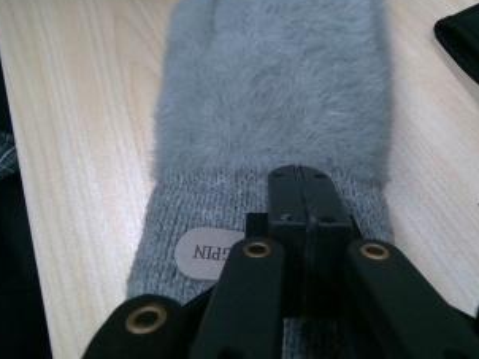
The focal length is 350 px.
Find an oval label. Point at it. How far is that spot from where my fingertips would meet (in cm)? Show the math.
Where the fingertips would meet: pixel (288, 188), depth ≈ 11.2 cm
Oval label: pixel (203, 253), depth ≈ 9.1 cm
Ahead = object depth - fingertip depth = 9.1 - 11.2 = -2.1 cm
Right of the fingertips ≈ -2.4 cm
Down from the fingertips ≈ 1.6 cm
Straight-line distance = sqrt(ahead^2 + right^2 + down^2) = sqrt((-2.1)^2 + (-2.4)^2 + 1.6^2) = 3.6 cm
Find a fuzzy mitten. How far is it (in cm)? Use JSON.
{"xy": [275, 81], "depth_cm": 13.3}
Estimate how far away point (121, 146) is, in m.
0.16
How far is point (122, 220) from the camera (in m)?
0.14
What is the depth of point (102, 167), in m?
0.15
